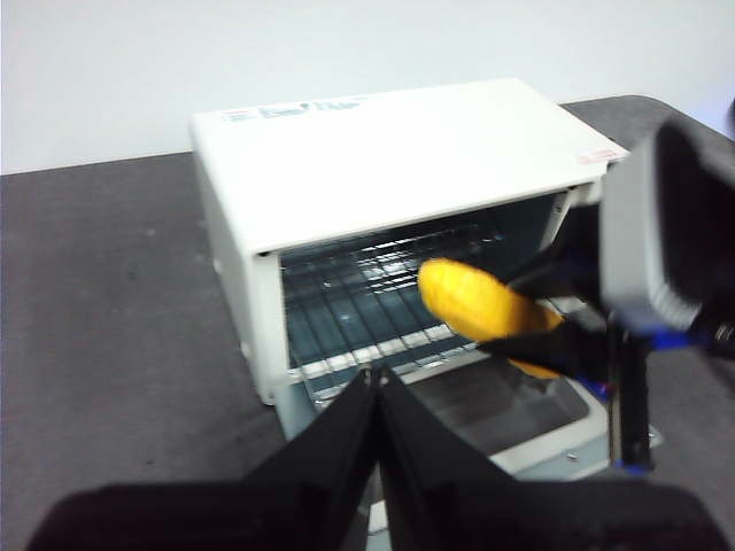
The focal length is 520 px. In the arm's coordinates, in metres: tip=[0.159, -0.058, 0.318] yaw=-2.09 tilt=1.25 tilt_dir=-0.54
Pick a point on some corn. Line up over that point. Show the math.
Corn: pixel (478, 308)
Going straight down, the gripper lands: below the image
Error right in the image: about 0.068 m
Error up in the image: about 0.157 m
Image right, in the arm's axes = (cos(yaw), sin(yaw)) = (cos(-2.09), sin(-2.09)) = (-0.496, -0.868)
Image up, in the arm's axes = (-sin(yaw), cos(yaw)) = (0.868, -0.496)
Move = error right * image right + error up * image up = 0.068 * (-0.496, -0.868) + 0.157 * (0.868, -0.496) = (0.103, -0.137) m
Goal = tip + move = (0.159, -0.058) + (0.103, -0.137) = (0.262, -0.195) m
Distance to move = sqrt(0.103^2 + (-0.137)^2) = 0.171 m
Lined up before moving (within 0.02 m)? 0.171 >= 0.02, so no
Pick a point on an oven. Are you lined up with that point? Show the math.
Oven: pixel (391, 160)
Going straight down, the gripper lands: below the image
Error right in the image: about 0.018 m
Error up in the image: about 0.315 m
Image right, in the arm's axes = (cos(yaw), sin(yaw)) = (cos(-2.09), sin(-2.09)) = (-0.496, -0.868)
Image up, in the arm's axes = (-sin(yaw), cos(yaw)) = (0.868, -0.496)
Move = error right * image right + error up * image up = 0.018 * (-0.496, -0.868) + 0.315 * (0.868, -0.496) = (0.264, -0.172) m
Goal = tip + move = (0.159, -0.058) + (0.264, -0.172) = (0.423, -0.230) m
Distance to move = sqrt(0.264^2 + (-0.172)^2) = 0.315 m
Lined up (within 0.02 m)? 0.315 >= 0.02, so no
